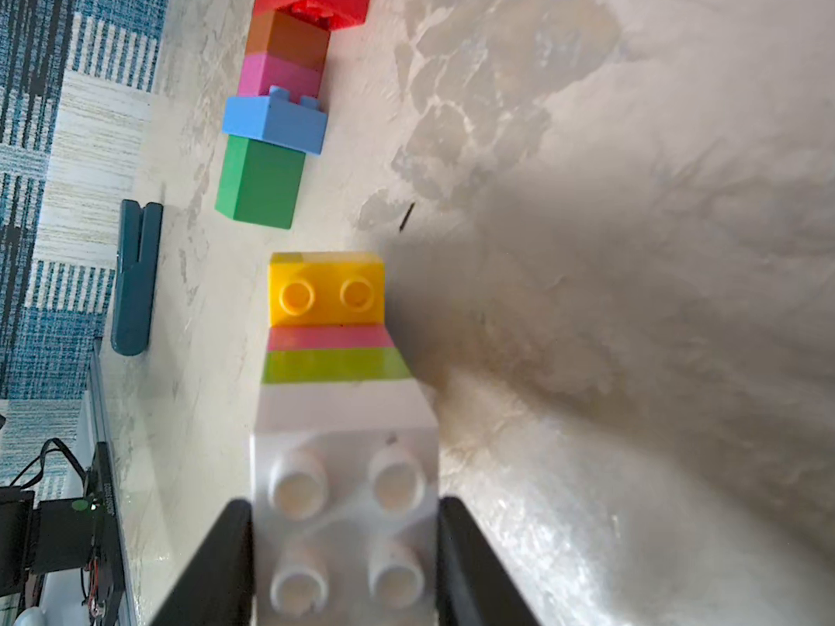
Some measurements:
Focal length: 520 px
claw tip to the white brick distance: 0.4 inches
